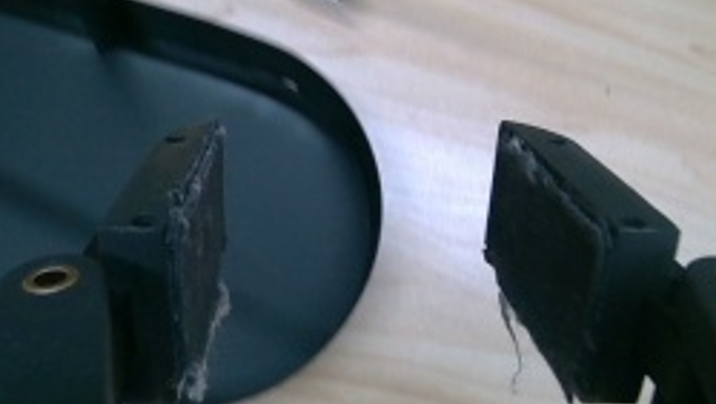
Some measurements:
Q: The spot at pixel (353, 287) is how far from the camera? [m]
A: 0.261 m
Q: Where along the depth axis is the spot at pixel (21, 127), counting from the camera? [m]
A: 0.265 m
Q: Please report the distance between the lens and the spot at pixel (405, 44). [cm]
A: 29.9 cm
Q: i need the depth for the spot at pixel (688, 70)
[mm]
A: 310 mm
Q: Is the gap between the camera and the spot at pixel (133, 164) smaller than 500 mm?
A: yes
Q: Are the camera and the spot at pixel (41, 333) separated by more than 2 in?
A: yes
